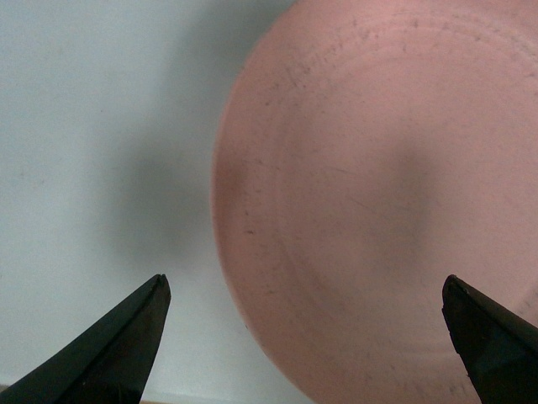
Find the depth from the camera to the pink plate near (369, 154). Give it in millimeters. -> approx. 173 mm
